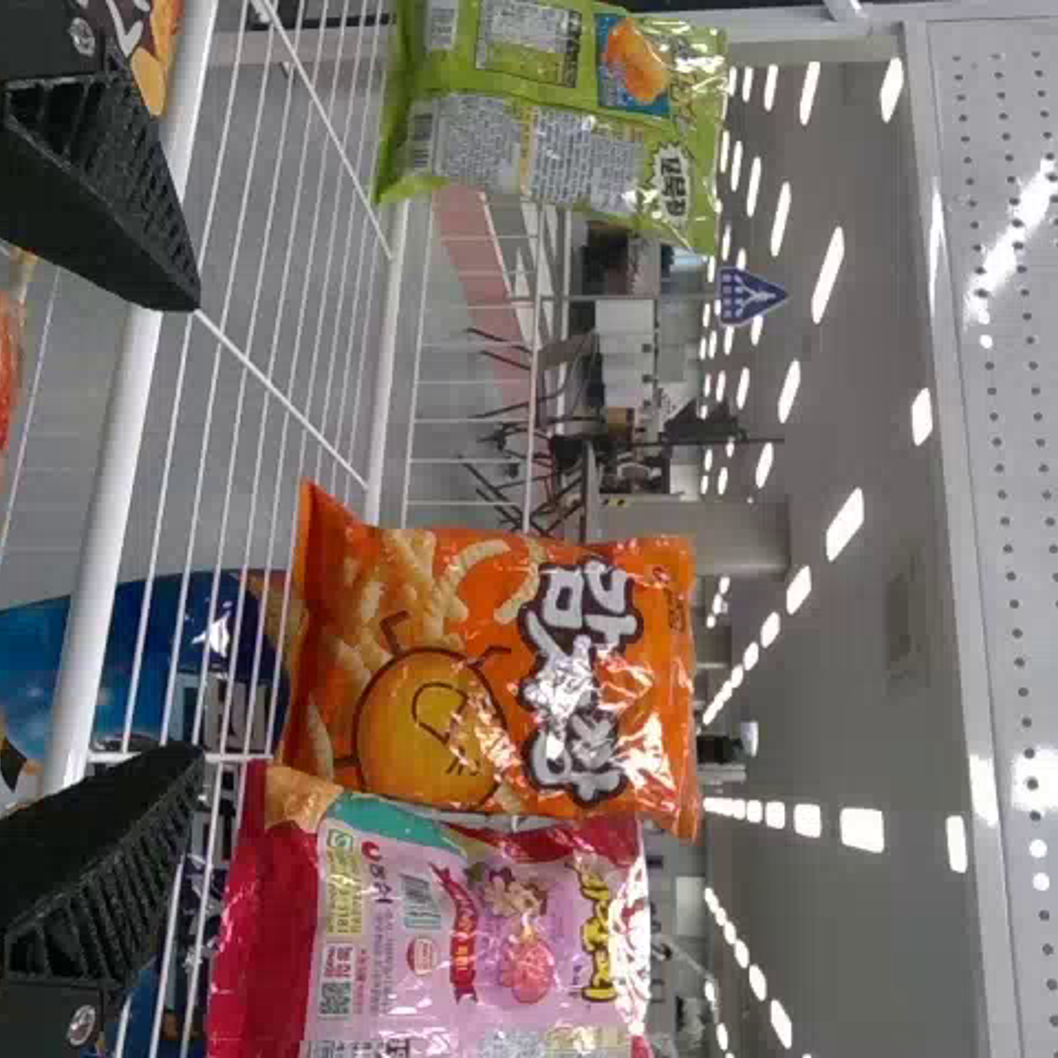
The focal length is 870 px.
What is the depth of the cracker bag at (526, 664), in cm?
46.7
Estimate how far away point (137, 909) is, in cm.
11.7
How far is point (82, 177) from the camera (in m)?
0.122
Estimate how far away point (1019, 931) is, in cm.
44.4
